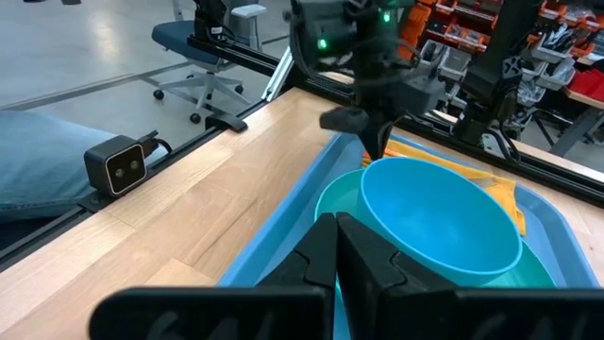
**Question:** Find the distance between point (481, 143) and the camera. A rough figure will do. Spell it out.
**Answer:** Fifty-eight centimetres

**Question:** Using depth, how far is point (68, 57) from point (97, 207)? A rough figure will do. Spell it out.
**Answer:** Two hundred seventy centimetres

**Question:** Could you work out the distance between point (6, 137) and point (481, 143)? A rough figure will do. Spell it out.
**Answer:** Eighty-nine centimetres

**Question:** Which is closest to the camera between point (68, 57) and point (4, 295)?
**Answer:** Point (4, 295)

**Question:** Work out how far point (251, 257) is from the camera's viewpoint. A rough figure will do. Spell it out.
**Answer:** Twenty-six centimetres

